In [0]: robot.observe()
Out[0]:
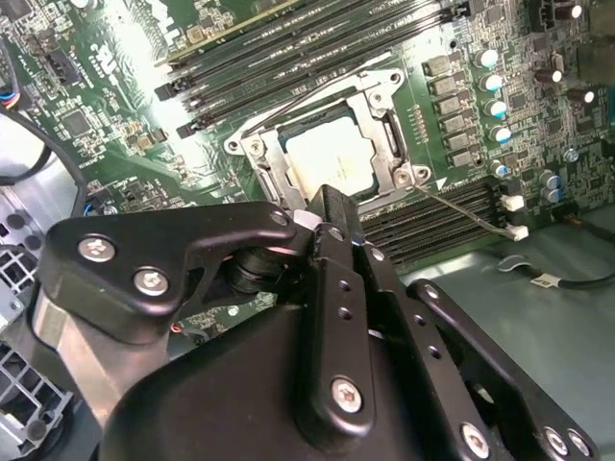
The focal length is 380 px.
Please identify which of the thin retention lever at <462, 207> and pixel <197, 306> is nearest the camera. pixel <197, 306>
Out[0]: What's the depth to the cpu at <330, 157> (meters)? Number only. 0.210
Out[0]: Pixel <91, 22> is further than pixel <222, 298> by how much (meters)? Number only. 0.084
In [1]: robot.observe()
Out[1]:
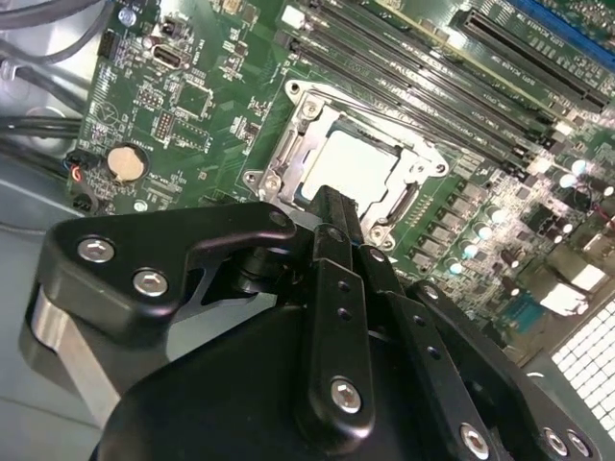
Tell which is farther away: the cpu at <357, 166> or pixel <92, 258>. cpu at <357, 166>
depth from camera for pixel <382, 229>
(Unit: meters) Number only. 0.233
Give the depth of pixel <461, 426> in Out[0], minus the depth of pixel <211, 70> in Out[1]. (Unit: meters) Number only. -0.132
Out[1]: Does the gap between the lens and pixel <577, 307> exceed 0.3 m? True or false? false
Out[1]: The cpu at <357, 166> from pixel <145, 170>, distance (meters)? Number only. 0.122
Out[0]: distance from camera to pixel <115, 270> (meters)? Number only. 0.068
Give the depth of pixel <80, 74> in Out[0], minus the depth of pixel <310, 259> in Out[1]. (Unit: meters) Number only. 0.091
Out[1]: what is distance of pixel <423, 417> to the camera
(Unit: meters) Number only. 0.070
